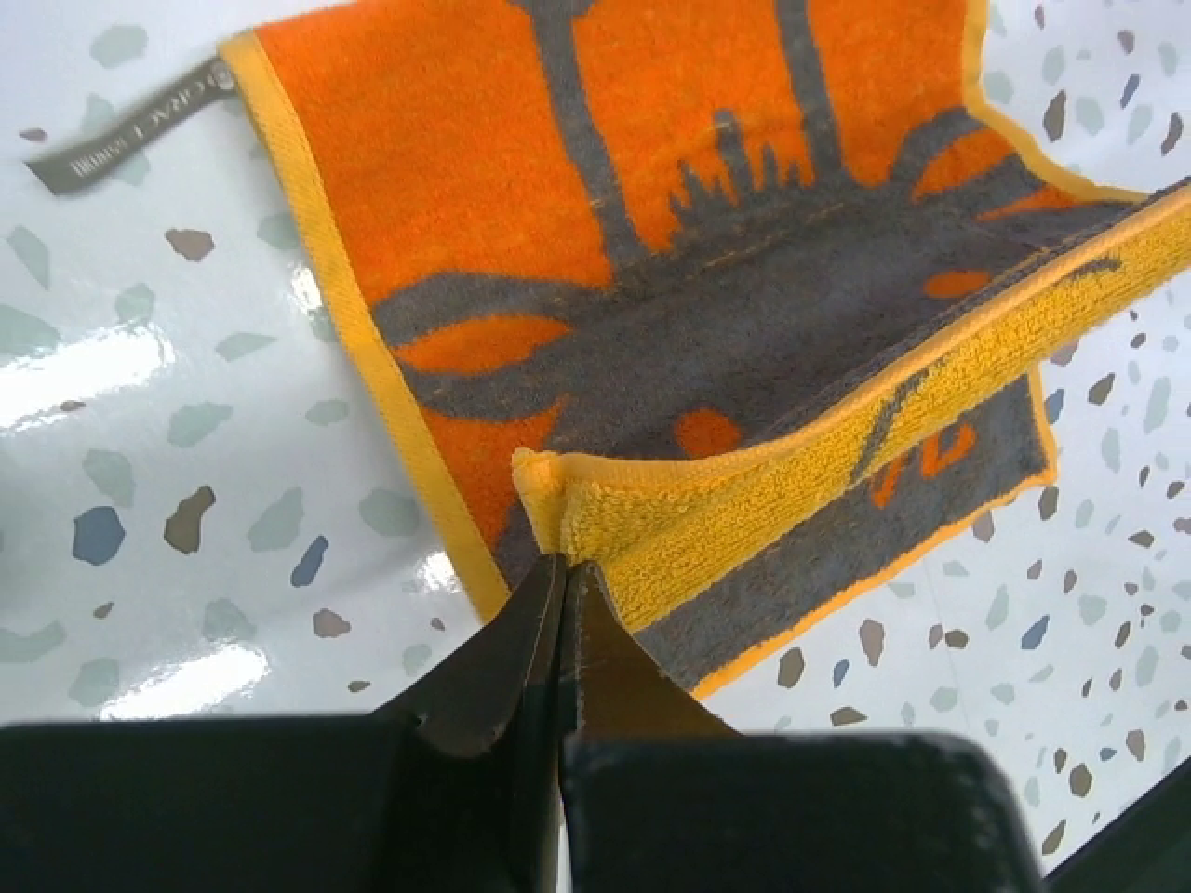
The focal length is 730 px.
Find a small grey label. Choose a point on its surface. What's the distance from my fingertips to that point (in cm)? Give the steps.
Where the fingertips would meet: at (567, 572), depth: about 14.8 cm
Small grey label: at (80, 166), depth: about 18.2 cm
Ahead = object depth - fingertip depth = 18.2 - 14.8 = 3.4 cm
Right of the fingertips: about -12.5 cm
Down from the fingertips: about -9.7 cm
Straight-line distance = sqrt(ahead^2 + right^2 + down^2) = sqrt(3.4^2 + (-12.5)^2 + (-9.7)^2) = 16.2 cm
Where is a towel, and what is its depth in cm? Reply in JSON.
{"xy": [726, 265], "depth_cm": 24.0}
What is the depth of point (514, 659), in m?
0.091
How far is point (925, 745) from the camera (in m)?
0.033
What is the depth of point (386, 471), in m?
0.217
